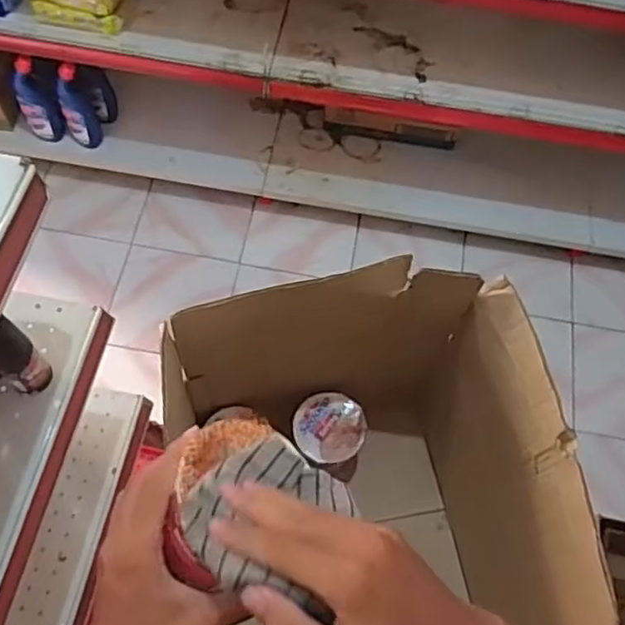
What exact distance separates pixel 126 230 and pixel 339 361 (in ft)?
3.32

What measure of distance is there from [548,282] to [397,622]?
1568mm

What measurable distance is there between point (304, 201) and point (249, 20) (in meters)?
0.46

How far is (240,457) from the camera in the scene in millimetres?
414

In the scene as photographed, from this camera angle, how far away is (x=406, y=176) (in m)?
1.82

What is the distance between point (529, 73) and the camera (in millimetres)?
1525

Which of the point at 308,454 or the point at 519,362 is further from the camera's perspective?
the point at 308,454

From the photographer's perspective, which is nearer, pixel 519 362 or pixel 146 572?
pixel 146 572

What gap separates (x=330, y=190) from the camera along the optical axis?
1.71 m

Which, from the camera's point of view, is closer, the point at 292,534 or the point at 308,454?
the point at 292,534

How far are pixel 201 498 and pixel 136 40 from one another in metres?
1.35

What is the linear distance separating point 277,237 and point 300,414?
94.7 centimetres

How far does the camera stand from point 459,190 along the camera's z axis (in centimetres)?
181.9

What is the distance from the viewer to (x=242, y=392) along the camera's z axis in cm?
100.2

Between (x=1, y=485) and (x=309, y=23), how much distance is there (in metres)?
1.29

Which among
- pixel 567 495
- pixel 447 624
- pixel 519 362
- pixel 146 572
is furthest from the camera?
pixel 519 362

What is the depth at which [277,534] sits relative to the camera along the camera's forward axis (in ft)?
1.16

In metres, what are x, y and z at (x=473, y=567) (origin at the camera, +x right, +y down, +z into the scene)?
(0.239, 0.383, 0.966)

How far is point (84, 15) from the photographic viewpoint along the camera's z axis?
57.50 inches

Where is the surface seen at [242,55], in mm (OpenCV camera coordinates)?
(-155, -558, 1453)

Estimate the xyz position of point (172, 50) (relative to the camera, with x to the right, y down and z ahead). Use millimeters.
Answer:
(-312, -577, 1471)

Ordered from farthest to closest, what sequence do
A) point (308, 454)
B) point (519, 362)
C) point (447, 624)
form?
point (308, 454) → point (519, 362) → point (447, 624)

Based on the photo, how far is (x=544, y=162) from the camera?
5.652 ft
